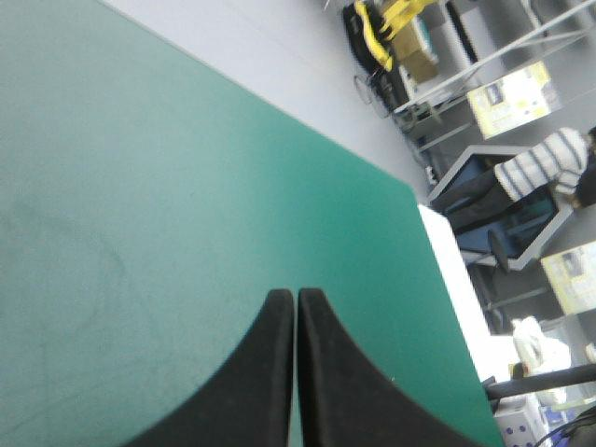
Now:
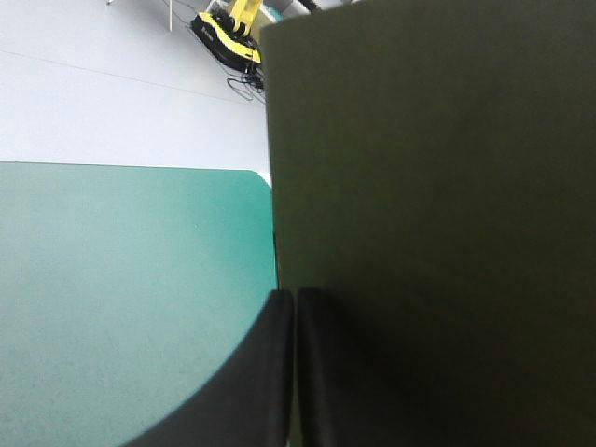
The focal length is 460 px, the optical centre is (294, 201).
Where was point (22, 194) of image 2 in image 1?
[276, 145]
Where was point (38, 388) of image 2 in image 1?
hidden
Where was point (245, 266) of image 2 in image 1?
[403, 283]
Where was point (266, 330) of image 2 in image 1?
on the gripper
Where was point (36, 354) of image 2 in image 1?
hidden
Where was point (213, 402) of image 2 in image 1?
on the gripper
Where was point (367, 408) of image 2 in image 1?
on the gripper
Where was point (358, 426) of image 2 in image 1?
on the gripper
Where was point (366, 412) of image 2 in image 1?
on the gripper
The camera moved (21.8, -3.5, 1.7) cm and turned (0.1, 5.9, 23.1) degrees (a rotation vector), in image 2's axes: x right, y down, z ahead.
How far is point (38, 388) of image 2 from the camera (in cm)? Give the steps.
Same point in image 1: hidden, so can't triangulate
Estimated depth ≈ 41.9 cm
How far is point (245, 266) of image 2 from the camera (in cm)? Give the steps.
Same point in image 1: (403, 283)
Lens distortion: small
With the camera's turn undone = (403, 283) rotated by (-0.1, -5.9, -23.1) degrees = (378, 243)
Parallax in x = 378 − 245 = 133 px
Pixels from centre = 378 − 294 = 84 px
Depth = (focal length × move right − pixels from centre × move ahead) ÷ parallax = (460 × 21.8 − 84 × 1.7) ÷ 133 = (10028 − 142.8) ÷ 133 = 9885.2 ÷ 133 = 74.3 cm
